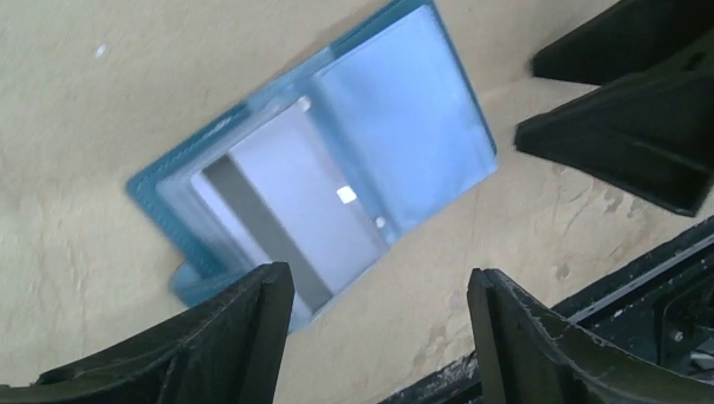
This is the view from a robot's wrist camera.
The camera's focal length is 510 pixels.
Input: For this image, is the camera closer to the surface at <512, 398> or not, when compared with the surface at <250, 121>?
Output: Yes.
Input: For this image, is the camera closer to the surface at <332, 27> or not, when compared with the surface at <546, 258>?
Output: Yes.
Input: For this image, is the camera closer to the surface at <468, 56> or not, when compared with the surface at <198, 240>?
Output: No.
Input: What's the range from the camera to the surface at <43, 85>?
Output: Approximately 19 cm.
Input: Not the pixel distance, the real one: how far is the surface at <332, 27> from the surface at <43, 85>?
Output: Approximately 11 cm.
